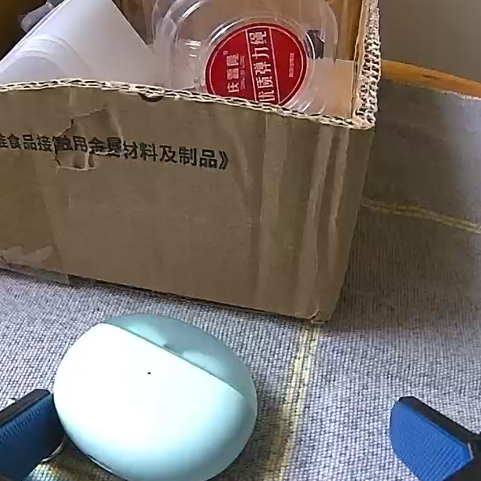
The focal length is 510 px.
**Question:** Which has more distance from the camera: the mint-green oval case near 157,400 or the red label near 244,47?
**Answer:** The red label.

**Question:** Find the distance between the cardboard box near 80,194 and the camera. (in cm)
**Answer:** The depth is 15.2cm.

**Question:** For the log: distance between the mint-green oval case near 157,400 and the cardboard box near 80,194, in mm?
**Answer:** They're about 67mm apart.

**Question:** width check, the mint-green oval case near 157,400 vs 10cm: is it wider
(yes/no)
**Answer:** No.

